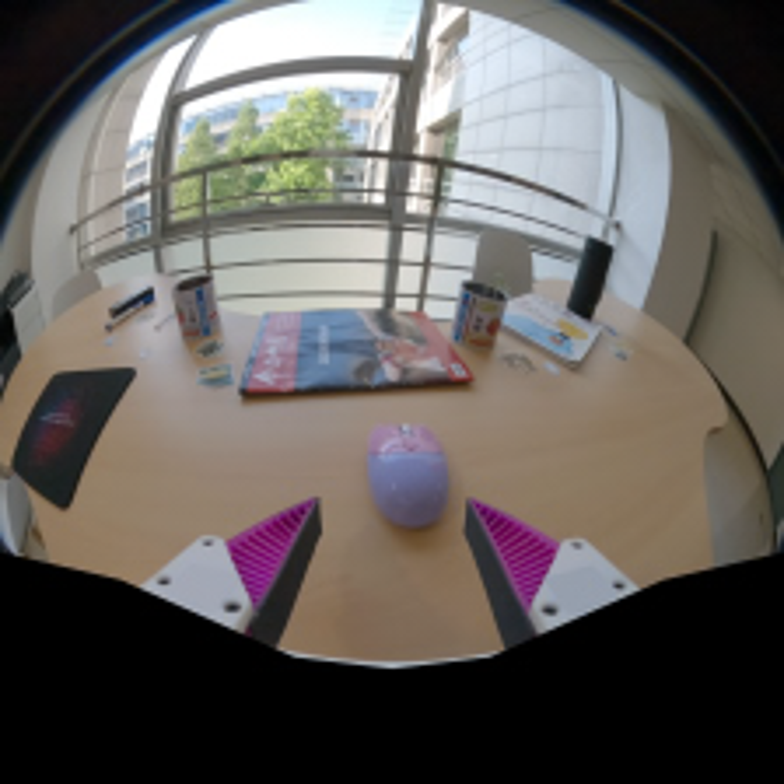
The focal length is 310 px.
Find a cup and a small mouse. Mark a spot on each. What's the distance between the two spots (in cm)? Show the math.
Cup: at (481, 306), depth ~ 40.5 cm
Small mouse: at (407, 467), depth ~ 22.7 cm
Gap across the image ~ 20.9 cm
Depth gap = 40.5 - 22.7 = 17.8 cm
Straight-line distance = sqrt(gap across the image**2 + depth gap**2) = sqrt(20.9**2 + 17.8**2) = 27.5 cm
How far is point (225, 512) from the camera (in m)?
0.206
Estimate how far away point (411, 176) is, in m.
1.358
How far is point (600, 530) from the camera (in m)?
0.217
